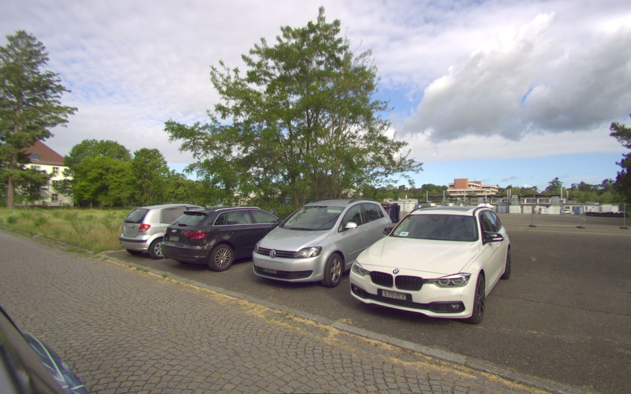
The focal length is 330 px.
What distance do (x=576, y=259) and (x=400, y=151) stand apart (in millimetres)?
9289

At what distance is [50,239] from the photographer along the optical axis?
14210 mm

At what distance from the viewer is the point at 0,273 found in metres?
7.20

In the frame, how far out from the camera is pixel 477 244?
474 cm

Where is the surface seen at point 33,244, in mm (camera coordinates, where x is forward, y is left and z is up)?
(13007, 10983, -1882)

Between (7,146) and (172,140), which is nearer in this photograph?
(172,140)

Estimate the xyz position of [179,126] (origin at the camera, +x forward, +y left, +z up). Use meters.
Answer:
(13.71, 5.48, 2.81)

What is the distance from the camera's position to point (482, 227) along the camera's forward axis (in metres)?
5.14

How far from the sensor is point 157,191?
5784cm

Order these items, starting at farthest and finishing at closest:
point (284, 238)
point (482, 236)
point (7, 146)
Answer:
point (7, 146), point (284, 238), point (482, 236)

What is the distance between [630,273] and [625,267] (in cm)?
66

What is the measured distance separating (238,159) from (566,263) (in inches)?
458

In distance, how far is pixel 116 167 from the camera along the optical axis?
218ft

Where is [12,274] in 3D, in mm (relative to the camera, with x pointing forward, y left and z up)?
(7124, 6483, -1668)

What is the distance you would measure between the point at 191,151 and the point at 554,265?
1340cm

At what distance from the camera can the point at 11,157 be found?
54261mm

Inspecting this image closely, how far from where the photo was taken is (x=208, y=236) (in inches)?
284

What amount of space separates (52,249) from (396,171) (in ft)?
50.0

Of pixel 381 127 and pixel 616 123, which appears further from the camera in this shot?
pixel 616 123

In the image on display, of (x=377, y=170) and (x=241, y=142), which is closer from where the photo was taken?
(x=241, y=142)

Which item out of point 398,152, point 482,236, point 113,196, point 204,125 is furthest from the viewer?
point 113,196

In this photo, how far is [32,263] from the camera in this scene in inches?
335

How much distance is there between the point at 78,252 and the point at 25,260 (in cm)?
161
